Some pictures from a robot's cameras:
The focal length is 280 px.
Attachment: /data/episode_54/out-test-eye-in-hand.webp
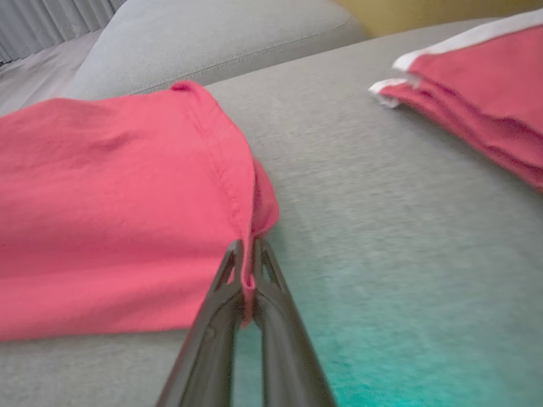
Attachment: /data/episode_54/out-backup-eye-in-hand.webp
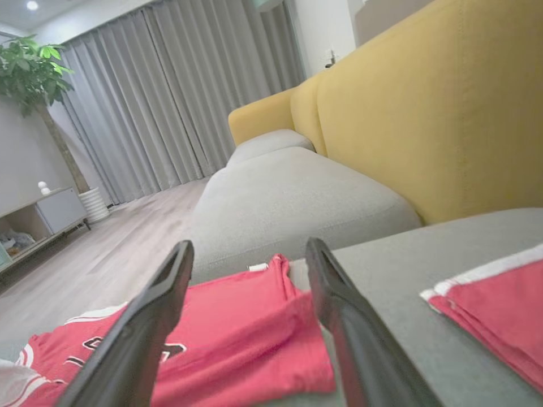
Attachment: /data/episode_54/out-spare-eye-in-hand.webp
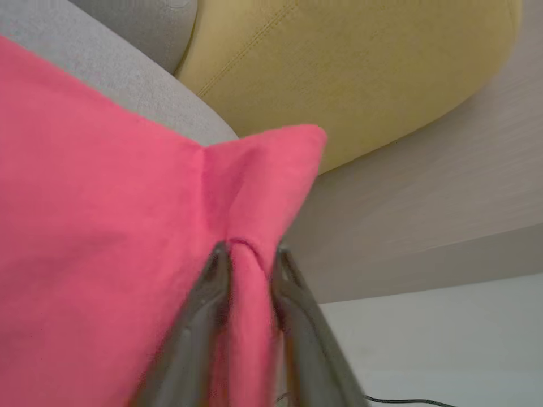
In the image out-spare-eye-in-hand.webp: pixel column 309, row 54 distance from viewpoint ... 35.2 cm
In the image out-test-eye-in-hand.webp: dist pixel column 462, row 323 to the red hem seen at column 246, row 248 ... 7.6 cm
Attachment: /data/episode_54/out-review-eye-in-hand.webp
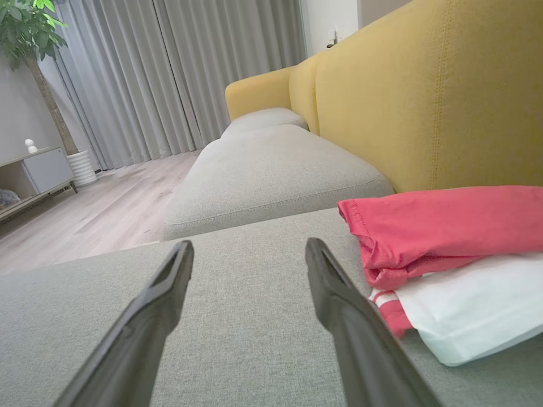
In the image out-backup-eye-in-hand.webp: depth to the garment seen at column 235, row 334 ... 23.0 cm
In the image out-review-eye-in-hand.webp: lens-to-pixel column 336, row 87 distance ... 111.4 cm
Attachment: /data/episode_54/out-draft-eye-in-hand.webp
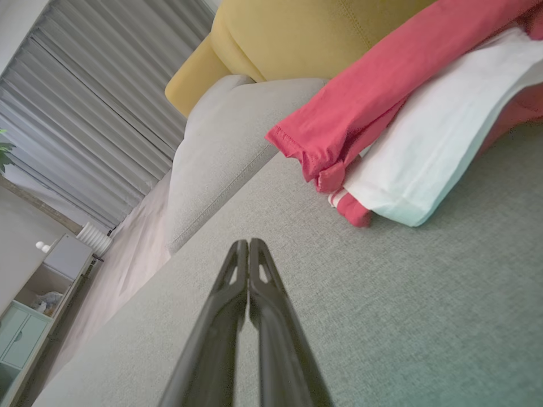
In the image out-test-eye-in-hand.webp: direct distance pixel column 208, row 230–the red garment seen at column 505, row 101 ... 13.8 cm
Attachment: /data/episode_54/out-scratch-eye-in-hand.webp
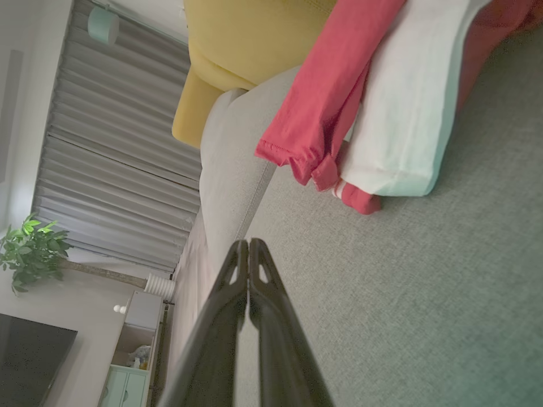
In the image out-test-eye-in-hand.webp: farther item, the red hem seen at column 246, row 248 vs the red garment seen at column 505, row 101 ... the red garment
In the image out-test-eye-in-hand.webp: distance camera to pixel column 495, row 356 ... 8.6 cm
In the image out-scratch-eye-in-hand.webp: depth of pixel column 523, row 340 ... 10.3 cm
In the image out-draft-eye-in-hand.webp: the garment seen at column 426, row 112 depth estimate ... 17.8 cm
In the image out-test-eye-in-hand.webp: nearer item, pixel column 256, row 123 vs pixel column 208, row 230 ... pixel column 208, row 230
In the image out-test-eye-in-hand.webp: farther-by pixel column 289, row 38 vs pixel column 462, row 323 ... 36.2 cm
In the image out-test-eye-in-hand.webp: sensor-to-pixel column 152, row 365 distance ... 9.2 cm
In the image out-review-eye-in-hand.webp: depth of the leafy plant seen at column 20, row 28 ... 236.2 cm
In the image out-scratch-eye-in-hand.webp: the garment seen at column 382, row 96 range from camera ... 16.9 cm
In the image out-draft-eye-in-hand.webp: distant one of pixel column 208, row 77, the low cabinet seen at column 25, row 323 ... pixel column 208, row 77
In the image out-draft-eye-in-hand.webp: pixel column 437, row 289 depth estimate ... 14.5 cm
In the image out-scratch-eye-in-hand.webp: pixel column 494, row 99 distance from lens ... 14.8 cm
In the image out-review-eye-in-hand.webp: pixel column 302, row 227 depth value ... 39.5 cm
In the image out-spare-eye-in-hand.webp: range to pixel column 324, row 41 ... 34.1 cm
